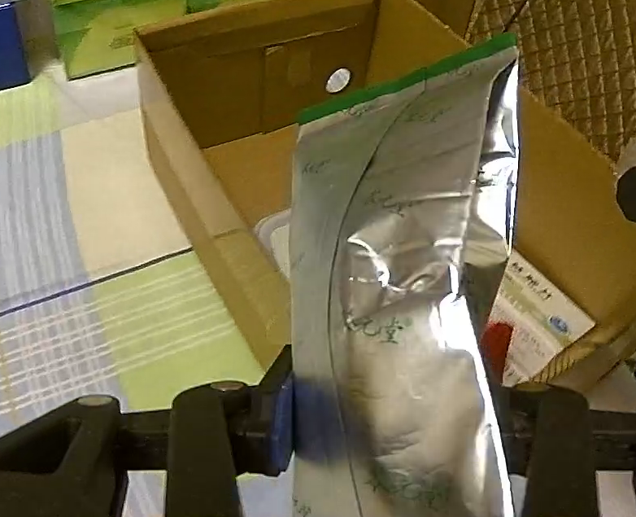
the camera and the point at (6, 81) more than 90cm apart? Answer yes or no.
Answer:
no
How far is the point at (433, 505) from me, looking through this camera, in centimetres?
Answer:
10.1cm
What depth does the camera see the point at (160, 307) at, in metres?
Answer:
0.406m
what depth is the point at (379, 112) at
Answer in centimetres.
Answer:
11.3cm
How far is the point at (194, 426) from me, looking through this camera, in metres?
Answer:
0.091m
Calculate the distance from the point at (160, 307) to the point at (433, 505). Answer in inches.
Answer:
13.0in
